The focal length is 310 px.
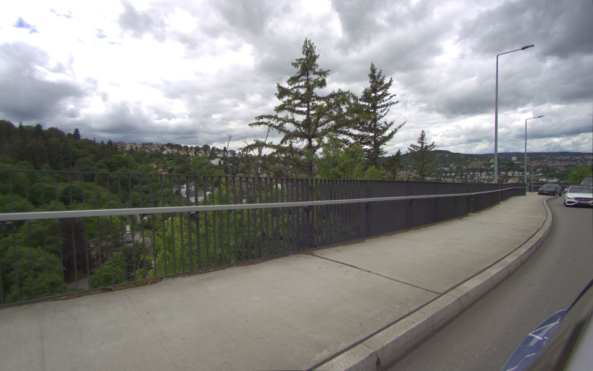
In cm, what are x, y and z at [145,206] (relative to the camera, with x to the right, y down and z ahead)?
(-179, 28, 374)

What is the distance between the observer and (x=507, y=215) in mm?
12216

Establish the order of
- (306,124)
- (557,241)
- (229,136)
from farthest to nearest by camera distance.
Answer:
1. (306,124)
2. (229,136)
3. (557,241)

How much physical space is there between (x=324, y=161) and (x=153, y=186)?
7.49 meters

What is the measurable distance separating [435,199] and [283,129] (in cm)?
986

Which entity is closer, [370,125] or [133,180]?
[133,180]

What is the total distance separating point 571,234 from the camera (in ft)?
30.1

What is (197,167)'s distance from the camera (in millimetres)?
13928

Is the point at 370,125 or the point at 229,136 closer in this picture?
the point at 229,136

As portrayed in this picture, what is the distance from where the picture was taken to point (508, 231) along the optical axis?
8.36 m

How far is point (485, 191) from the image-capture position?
1485 centimetres

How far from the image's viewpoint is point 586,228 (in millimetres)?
10432

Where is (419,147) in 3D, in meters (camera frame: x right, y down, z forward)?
(10.87, -2.85, 26.32)

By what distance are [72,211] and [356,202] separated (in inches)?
200

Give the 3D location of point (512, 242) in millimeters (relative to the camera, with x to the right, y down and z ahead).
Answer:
(4951, 1310, 6899)

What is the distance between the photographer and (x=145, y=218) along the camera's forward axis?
12.3 feet

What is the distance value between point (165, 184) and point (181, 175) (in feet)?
0.85

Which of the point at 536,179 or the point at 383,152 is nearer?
the point at 383,152

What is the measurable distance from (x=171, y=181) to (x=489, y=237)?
725 centimetres

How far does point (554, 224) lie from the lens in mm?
11005

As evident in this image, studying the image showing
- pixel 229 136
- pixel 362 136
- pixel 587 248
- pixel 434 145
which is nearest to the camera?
pixel 587 248

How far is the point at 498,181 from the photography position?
19761 mm

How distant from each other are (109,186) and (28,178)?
0.71 metres
